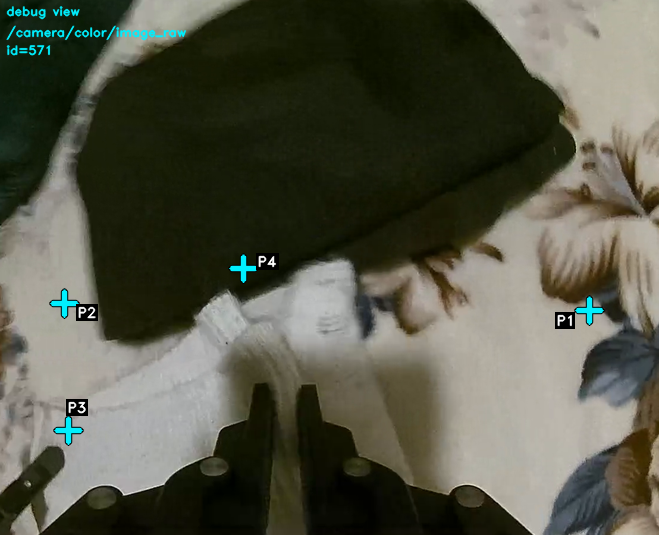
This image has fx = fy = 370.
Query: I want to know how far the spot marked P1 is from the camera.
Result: 0.130m
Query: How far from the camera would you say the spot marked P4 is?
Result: 0.129m
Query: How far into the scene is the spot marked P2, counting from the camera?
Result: 0.218m
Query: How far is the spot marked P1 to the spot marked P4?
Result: 0.147m
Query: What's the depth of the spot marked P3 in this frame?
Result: 0.184m
